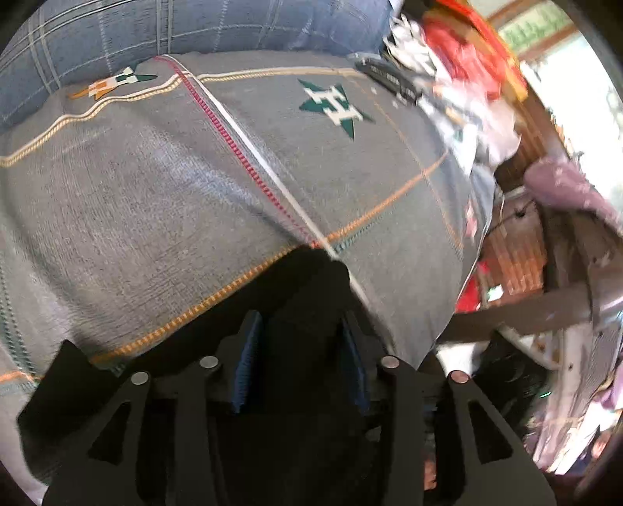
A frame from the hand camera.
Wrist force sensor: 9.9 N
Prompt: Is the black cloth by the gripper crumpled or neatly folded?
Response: The black cloth is crumpled.

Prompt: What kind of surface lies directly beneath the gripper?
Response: Patterned grey fabric

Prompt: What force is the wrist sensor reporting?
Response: The wrist sensor is reporting 9.9 N.

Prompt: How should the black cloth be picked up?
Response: Pinch a raised fold of it gently and lift slowly, so the fabric underneath isn't grabbed too.

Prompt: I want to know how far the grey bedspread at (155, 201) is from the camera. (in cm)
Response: 13.4

